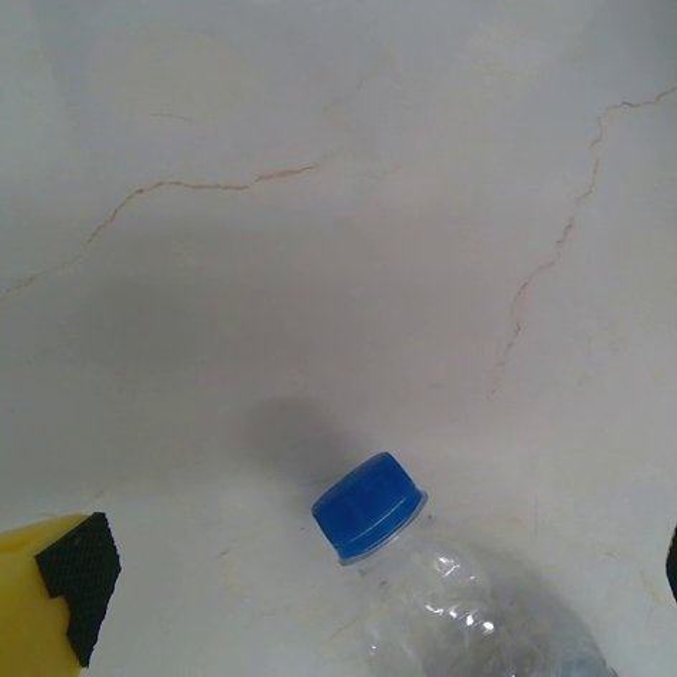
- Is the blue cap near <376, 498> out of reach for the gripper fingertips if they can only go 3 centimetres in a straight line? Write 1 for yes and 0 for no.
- 1
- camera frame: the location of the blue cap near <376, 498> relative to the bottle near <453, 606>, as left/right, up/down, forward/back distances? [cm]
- left: 3 centimetres, up: 5 centimetres and back: 4 centimetres
